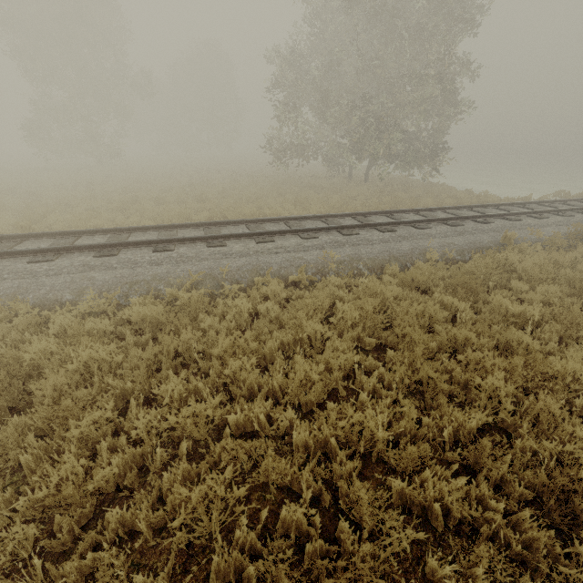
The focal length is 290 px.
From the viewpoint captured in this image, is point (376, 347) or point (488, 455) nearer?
point (488, 455)

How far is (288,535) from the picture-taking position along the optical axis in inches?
112

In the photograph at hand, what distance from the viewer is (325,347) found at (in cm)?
486

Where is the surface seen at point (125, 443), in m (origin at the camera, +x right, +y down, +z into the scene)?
(-1.95, 1.78, 3.43)

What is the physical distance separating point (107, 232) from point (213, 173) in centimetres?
1767

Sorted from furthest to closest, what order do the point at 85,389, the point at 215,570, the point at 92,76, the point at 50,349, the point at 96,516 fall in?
the point at 92,76 > the point at 50,349 > the point at 85,389 > the point at 96,516 > the point at 215,570

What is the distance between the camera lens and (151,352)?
4.77m

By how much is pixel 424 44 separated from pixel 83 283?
18109 mm

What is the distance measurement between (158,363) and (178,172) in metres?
27.8

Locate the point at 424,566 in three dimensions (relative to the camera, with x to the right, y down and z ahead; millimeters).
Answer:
(1211, 2492, 2645)

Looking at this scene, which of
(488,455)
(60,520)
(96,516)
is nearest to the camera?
(60,520)

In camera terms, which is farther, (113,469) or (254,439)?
(254,439)

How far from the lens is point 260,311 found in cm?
582

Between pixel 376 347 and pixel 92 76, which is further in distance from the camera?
pixel 92 76

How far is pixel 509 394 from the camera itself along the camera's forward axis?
397 centimetres

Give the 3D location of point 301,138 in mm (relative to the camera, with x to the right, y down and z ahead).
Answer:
(690, -10103, 19188)

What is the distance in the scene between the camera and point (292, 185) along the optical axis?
2073 cm

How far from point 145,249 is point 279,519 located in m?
7.29

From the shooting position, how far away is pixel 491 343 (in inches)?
193

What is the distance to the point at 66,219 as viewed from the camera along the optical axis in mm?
12031

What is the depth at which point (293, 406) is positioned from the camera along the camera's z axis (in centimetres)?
420
